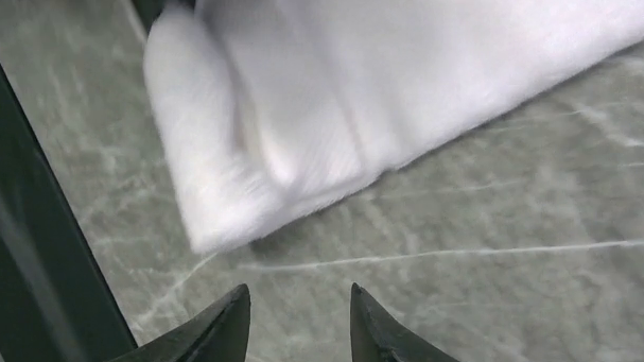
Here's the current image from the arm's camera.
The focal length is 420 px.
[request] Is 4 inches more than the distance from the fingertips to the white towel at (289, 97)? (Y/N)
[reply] N
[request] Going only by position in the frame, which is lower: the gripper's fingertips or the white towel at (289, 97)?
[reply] the gripper's fingertips
